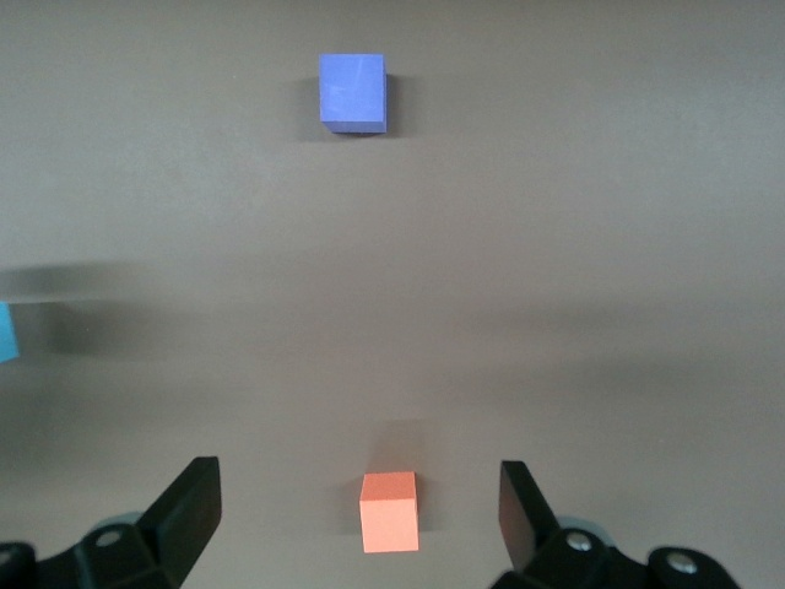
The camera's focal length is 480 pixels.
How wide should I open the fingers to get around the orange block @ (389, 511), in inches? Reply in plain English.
Side to side, the width of the orange block @ (389, 511) is about 2.5 in.

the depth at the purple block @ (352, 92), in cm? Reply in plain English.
From the lens, the purple block @ (352, 92) is about 43.9 cm away.

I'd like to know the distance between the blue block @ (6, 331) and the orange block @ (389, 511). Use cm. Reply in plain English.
The real-world distance between the blue block @ (6, 331) and the orange block @ (389, 511) is approximately 48.1 cm.

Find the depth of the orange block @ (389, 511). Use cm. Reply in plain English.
Along the camera's viewing axis, the orange block @ (389, 511) is 51.4 cm out.

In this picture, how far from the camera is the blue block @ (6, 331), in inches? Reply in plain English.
From the lens, the blue block @ (6, 331) is about 21.3 in away.

